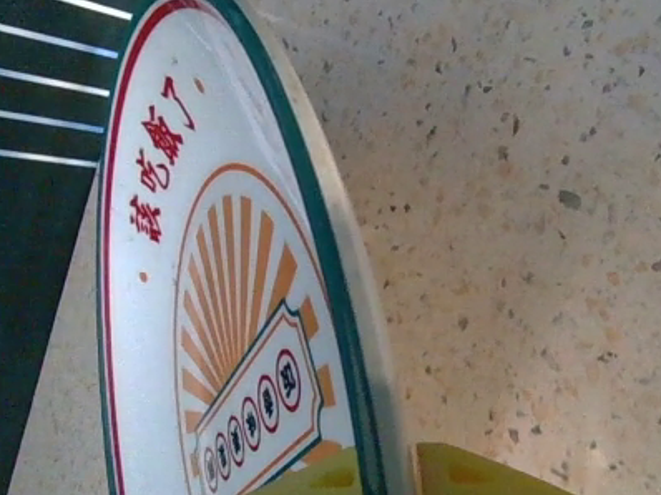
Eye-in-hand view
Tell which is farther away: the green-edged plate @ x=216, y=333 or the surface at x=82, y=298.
surface at x=82, y=298
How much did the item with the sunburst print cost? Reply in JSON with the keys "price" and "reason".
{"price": null, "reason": "The photo doesn't show what it cost."}
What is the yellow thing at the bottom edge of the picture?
The gripper's fingers
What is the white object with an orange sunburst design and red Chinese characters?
A decorated plate or tray
